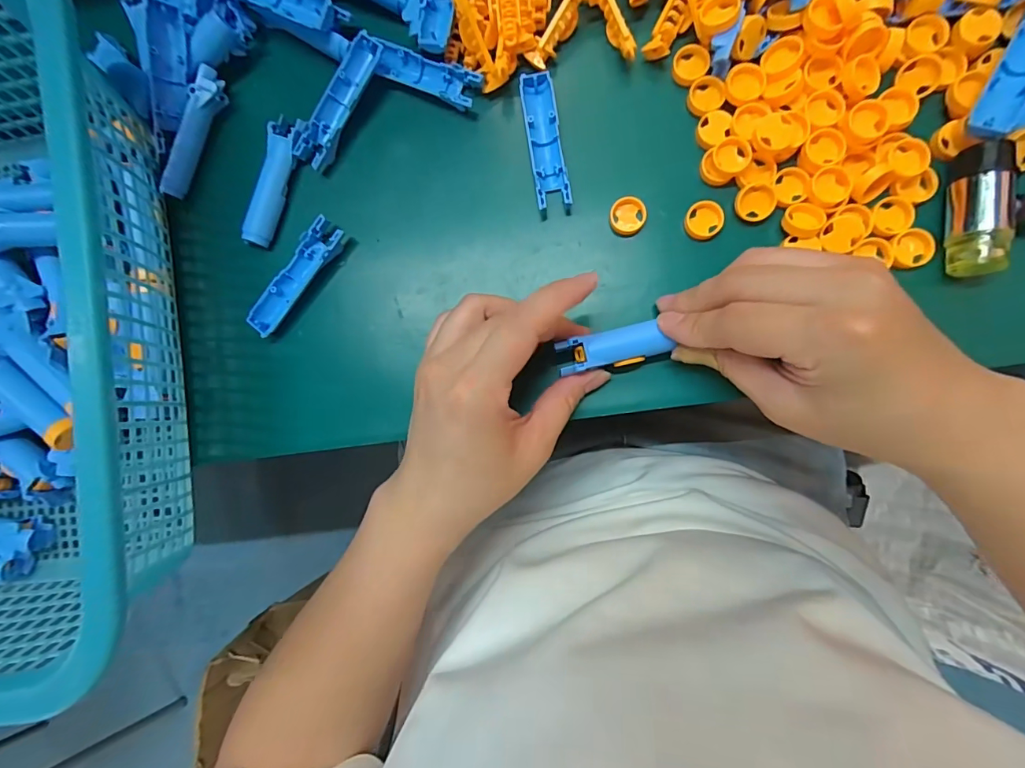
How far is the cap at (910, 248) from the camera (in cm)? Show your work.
Edge pixels: (891, 248), (936, 248)
True size: about 2.3 cm
Apparent size = 936 - 891 = 45 px
Focal length: about 450 px
Distance from the camera = focal length * true size / apparent size = 450 * 2.3 / 45 = 23.0 cm
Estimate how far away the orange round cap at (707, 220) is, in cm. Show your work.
Edge pixels: (684, 220), (725, 220)
True size: about 2.3 cm
Apparent size = 725 - 684 = 41 px
Distance from the camera = focal length * true size / apparent size = 450 * 2.3 / 41 = 25.2 cm
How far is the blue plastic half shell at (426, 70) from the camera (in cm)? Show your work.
Edge pixels: (369, 37), (482, 82)
True size: about 7.1 cm
Apparent size = sqrt((482 - 369)^2 + (82 - 37)^2) = 122 px
Distance from the camera = focal length * true size / apparent size = 450 * 7.1 / 122 = 26.2 cm
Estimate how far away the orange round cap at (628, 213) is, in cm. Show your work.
Edge pixels: (628, 196), (628, 237)
True size: about 2.3 cm
Apparent size = 237 - 196 = 41 px
Distance from the camera = focal length * true size / apparent size = 450 * 2.3 / 41 = 25.2 cm
